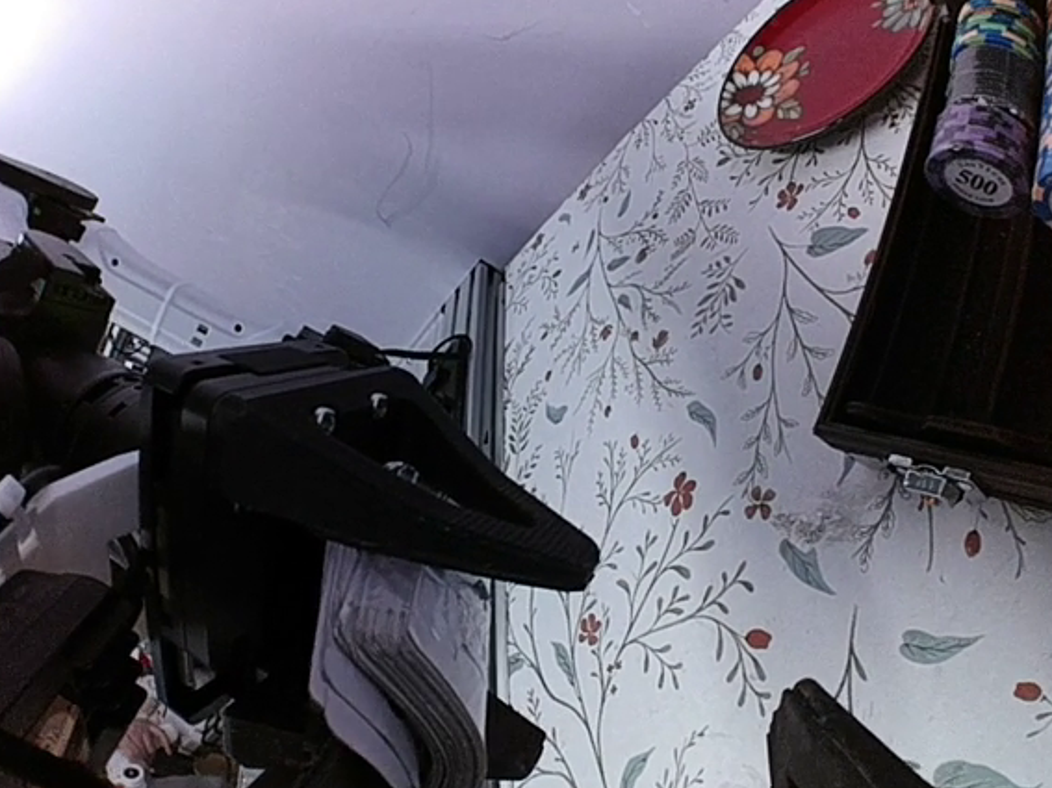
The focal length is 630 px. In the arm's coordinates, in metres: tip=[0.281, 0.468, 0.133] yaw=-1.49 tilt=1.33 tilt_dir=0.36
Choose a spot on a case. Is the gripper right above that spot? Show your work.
Case: pixel (997, 373)
Going straight down, the gripper lands at: (888, 753)
Error right in the image ≈ 0.077 m
Error up in the image ≈ 0.084 m
Image right, in the arm's axes = (cos(yaw), sin(yaw)) = (cos(-1.49), sin(-1.49)) = (0.081, -0.997)
Image up, in the arm's axes = (-sin(yaw), cos(yaw)) = (0.997, 0.081)
Move = error right × image right + error up × image up = 0.077 × (0.081, -0.997) + 0.084 × (0.997, 0.081) = (0.090, -0.070) m
New position = tip + move = (0.281, 0.468) + (0.090, -0.070) = (0.371, 0.398) m
Length of the move = √(0.090² + (-0.070)²) = 0.114 m
Lined up (within 0.02 m)? 0.114 ≥ 0.02, so no
